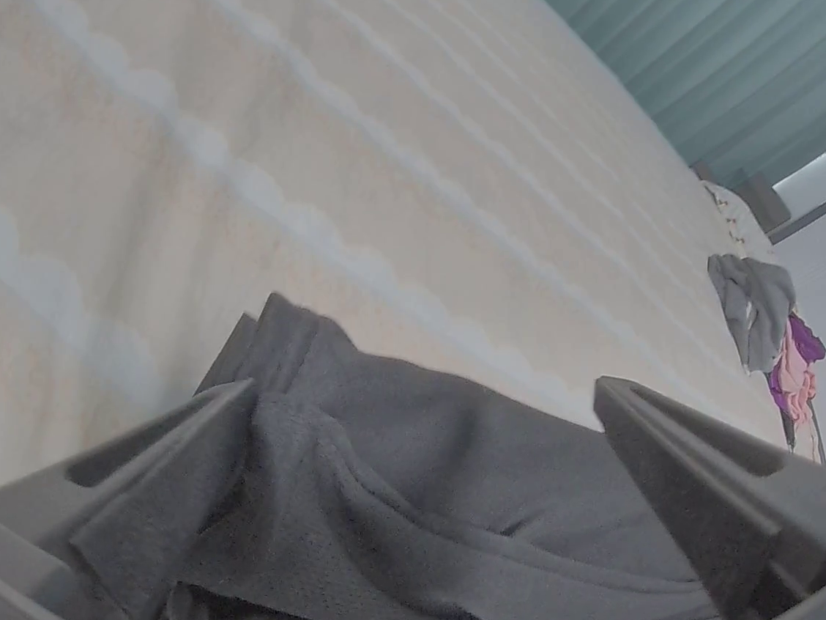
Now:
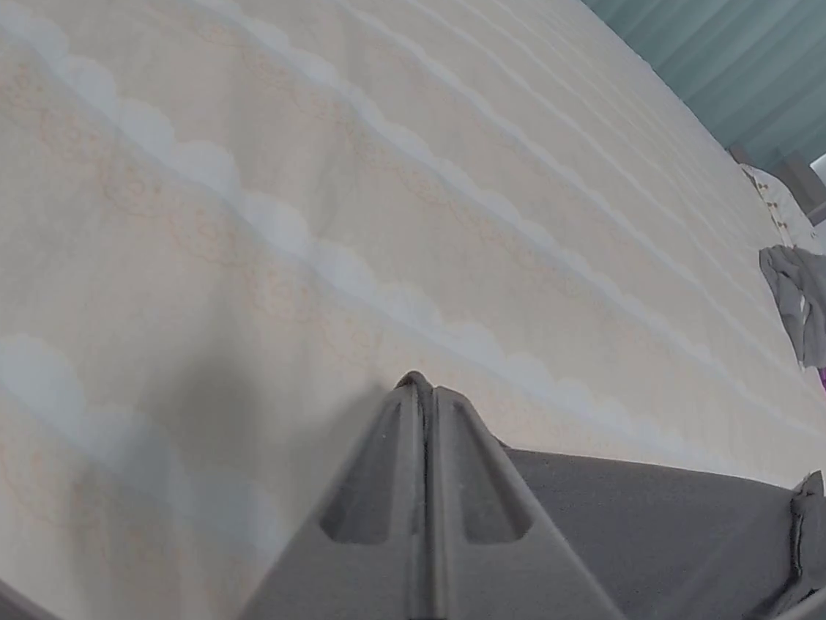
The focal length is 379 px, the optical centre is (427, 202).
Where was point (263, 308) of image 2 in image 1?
[178, 200]
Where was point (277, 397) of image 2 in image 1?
[175, 271]
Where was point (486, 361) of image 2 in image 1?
[378, 283]
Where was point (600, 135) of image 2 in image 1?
[542, 123]
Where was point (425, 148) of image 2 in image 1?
[352, 103]
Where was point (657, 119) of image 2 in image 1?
[613, 122]
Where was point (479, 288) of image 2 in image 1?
[382, 221]
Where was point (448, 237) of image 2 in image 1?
[359, 176]
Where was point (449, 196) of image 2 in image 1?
[368, 143]
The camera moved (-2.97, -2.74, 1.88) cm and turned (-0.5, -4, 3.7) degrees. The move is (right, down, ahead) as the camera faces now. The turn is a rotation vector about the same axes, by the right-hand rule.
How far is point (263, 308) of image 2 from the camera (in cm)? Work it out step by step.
In image 1: (178, 200)
Lens distortion: too large to triangulate
Depth by eye ≈ 10.4 cm
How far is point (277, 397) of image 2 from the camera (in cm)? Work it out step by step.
In image 1: (175, 271)
Lens distortion: too large to triangulate
Depth by eye ≈ 9.2 cm
